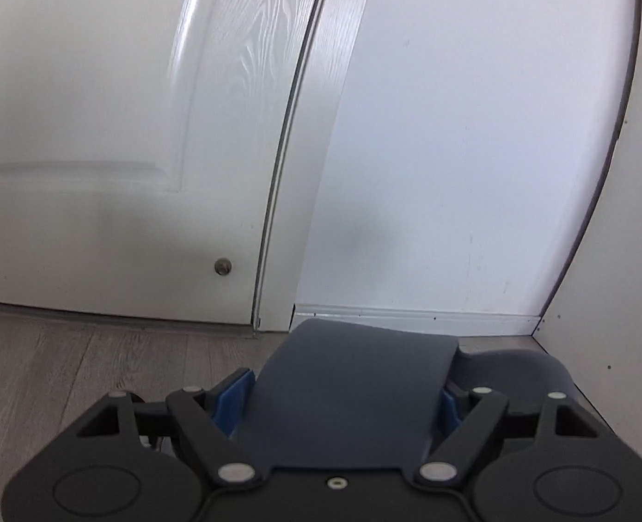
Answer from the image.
Operator: From the viewpoint of this shot, is pixel 103,97 under 80 cm away? (yes/no)
Robot: Yes
Operator: How far into the scene is pixel 180,470, counting from the camera?
Robot: 5.7 cm
Operator: How far is pixel 81,359 from me, looking through this camera?
Robot: 43.2 cm
